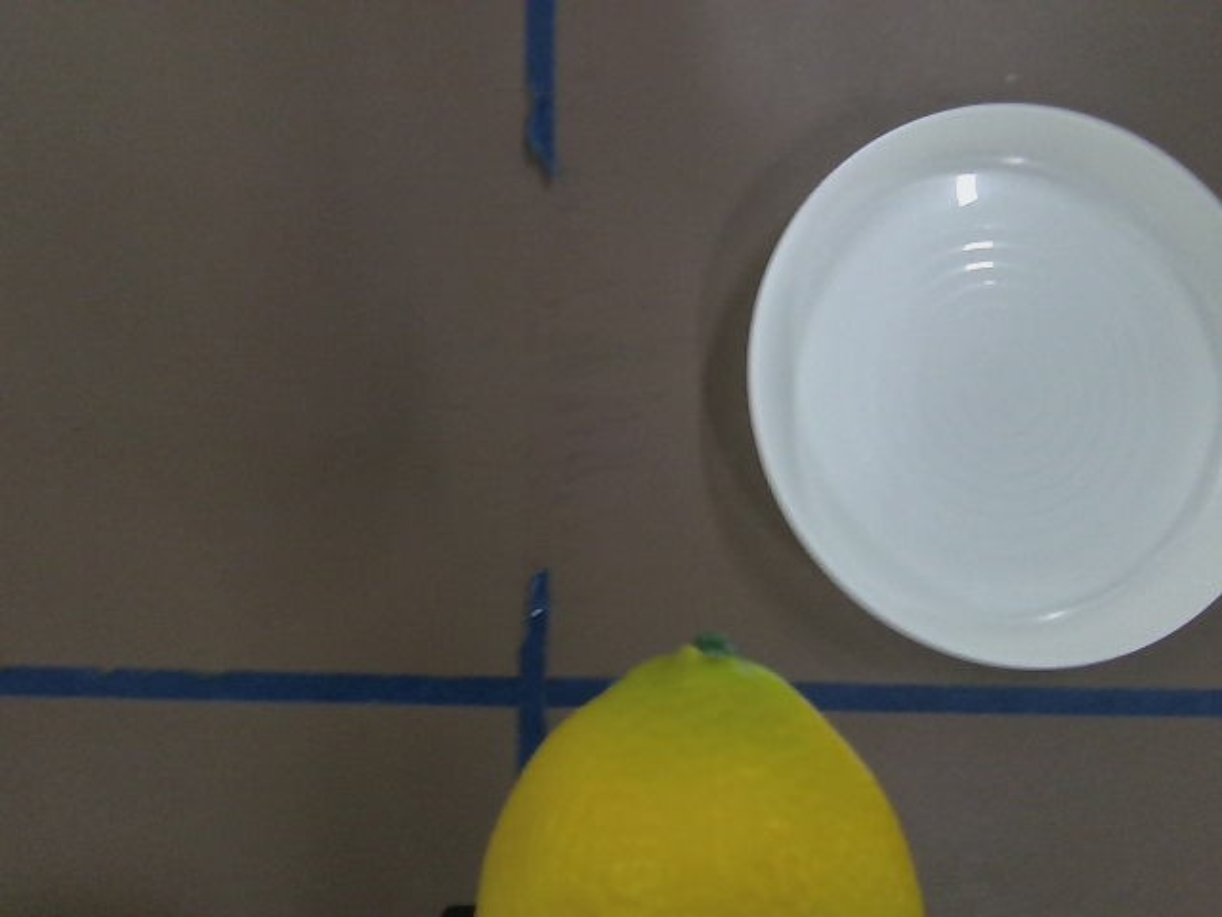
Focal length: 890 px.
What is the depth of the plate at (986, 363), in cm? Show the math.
True size ~ 18.1 cm
Edges: (985, 106), (985, 661)
Size in the image = 661 - 106 = 555 px
Distance from the camera = focal length * true size / size in the image = 890 * 18.1 / 555 = 29.0 cm
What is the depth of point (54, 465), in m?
0.280
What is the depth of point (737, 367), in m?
0.299
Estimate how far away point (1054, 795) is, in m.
0.305
